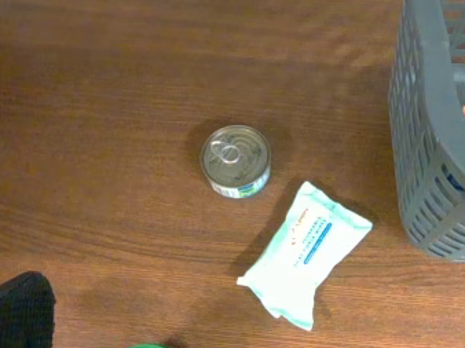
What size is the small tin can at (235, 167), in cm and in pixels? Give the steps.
Physical size ≈ 7.9 cm
Opposite edges: (235, 125), (235, 197)
Apparent size = 197 - 125 = 72 px
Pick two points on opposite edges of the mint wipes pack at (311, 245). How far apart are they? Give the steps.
Physical size ≈ 12.7 cm
Opposite edges: (269, 312), (338, 204)
Apparent size = sqrt((338 - 269)^2 + (312 - 204)^2) = 128 px
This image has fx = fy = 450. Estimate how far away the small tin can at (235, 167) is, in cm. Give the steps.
Distance = focal length * physical size / apparent size = 450 * 7.9 / 72 = 49.4 cm
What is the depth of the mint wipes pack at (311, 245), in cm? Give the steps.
Distance = focal length * physical size / apparent size = 450 * 12.7 / 128 = 44.6 cm
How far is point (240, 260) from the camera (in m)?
0.46
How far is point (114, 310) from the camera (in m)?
0.44
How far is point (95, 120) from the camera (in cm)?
53.9
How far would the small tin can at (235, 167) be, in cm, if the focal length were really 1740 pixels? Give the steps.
Distance = focal length * physical size / apparent size = 1740 * 7.9 / 72 = 190.9 cm
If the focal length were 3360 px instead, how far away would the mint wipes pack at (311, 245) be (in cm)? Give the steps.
Distance = focal length * physical size / apparent size = 3360 * 12.7 / 128 = 333.4 cm
